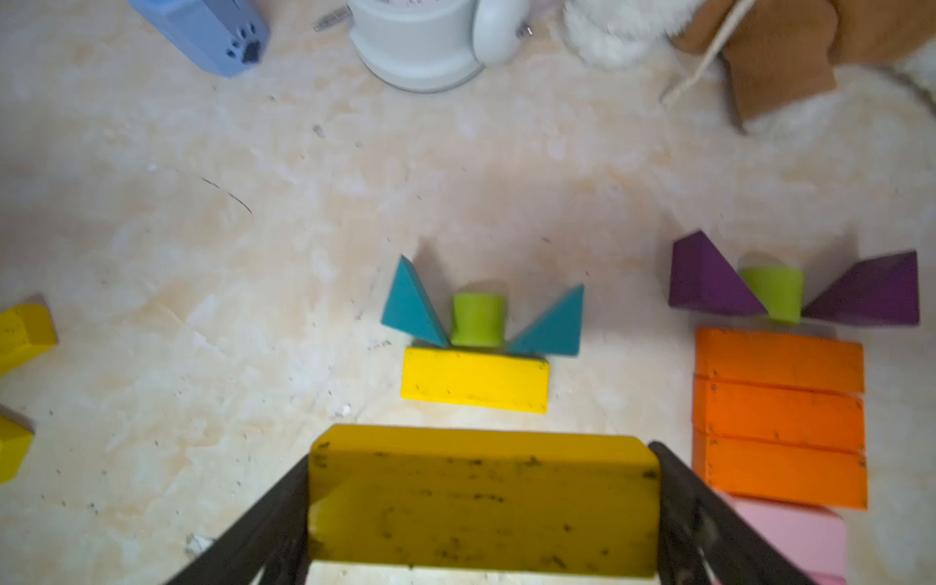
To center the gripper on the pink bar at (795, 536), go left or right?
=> Going by the photo, right.
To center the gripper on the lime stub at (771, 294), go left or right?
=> Going by the photo, right.
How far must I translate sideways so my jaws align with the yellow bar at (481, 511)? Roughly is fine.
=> 2 mm right or so.
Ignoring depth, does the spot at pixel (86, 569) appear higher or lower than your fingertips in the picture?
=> The spot at pixel (86, 569) is lower in the picture.
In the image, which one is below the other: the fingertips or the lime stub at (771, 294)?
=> The fingertips appear below the lime stub at (771, 294) in the image.
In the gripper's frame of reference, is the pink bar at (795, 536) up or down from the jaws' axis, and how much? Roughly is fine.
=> Looks like 110 mm down.
